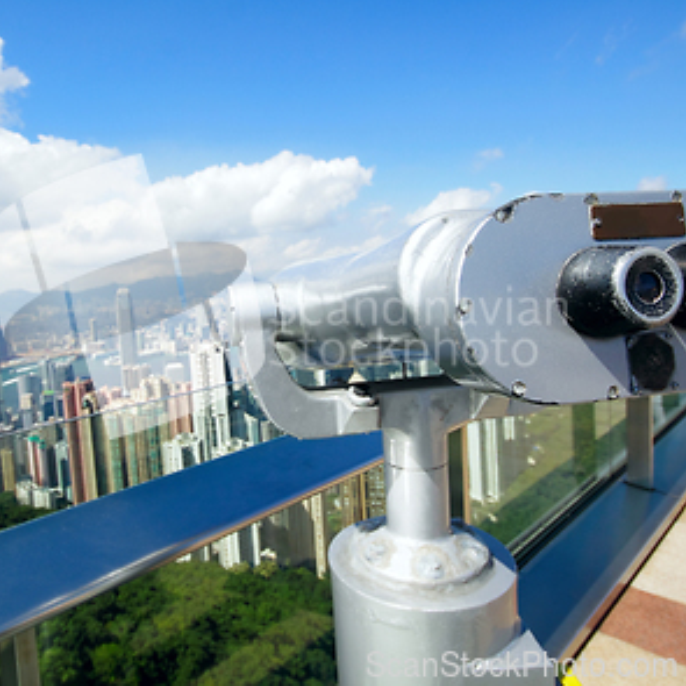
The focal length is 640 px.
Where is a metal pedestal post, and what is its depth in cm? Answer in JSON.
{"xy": [426, 570], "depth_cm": 73.7}
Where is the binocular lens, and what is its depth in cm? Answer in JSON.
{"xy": [619, 289], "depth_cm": 55.2}
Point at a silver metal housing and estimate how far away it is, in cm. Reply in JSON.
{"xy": [519, 305], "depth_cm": 59.4}
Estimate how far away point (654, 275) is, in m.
0.57
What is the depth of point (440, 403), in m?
0.79
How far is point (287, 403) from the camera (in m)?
0.82
